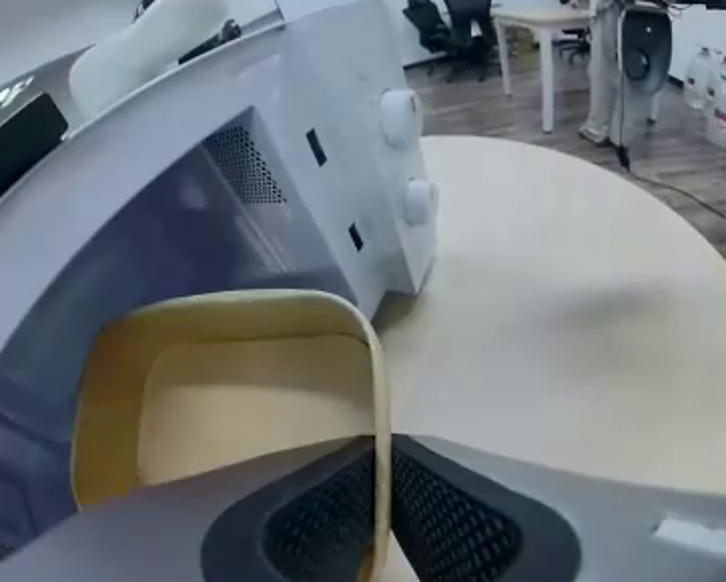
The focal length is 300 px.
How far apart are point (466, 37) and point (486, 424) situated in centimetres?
381.7

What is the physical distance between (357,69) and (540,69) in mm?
4057

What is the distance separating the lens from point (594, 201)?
320 millimetres

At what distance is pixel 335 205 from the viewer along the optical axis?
21.0 centimetres

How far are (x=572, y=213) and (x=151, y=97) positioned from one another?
409 mm

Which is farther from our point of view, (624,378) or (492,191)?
(492,191)

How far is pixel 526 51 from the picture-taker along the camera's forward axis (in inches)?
126.88

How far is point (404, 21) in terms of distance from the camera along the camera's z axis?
3471mm

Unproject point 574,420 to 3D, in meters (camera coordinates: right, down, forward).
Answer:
(0.159, 0.100, 0.191)

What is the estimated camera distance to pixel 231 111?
0.434 feet

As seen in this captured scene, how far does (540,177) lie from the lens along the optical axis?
379 millimetres

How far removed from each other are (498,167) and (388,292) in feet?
0.912

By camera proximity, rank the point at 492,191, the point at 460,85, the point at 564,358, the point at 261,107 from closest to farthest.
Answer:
1. the point at 261,107
2. the point at 564,358
3. the point at 492,191
4. the point at 460,85

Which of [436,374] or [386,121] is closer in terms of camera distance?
[386,121]

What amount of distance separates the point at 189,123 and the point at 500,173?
1.382 feet

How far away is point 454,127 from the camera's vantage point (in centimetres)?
228.4

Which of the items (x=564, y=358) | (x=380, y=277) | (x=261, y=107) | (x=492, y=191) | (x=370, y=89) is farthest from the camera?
(x=492, y=191)

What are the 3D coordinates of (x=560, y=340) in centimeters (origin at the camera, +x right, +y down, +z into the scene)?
(17.3, 4.4, 23.5)

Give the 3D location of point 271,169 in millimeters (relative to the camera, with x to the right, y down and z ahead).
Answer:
(-56, -74, 176)

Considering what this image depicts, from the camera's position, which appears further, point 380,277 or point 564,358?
point 380,277

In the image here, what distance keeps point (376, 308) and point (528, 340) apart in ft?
0.475

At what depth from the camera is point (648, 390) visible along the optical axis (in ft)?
0.588

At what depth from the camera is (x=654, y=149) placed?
1357 millimetres
